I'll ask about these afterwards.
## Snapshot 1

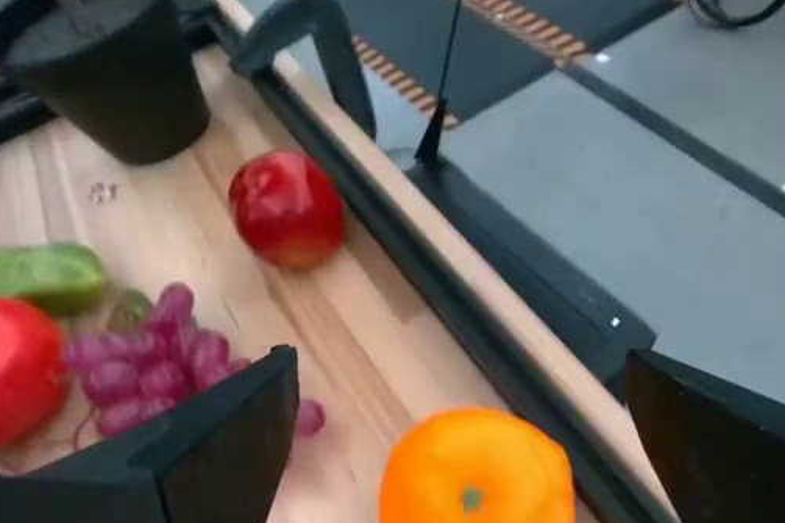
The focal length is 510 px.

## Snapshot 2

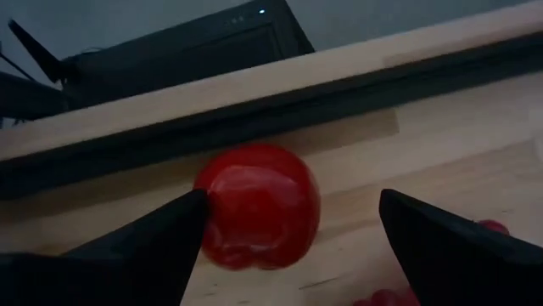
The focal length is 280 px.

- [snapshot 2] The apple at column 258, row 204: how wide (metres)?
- 0.045 meters.
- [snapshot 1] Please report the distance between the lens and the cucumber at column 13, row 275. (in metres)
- 0.279 meters.
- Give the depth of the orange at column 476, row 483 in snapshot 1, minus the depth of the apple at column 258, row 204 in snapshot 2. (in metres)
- 0.070 meters.
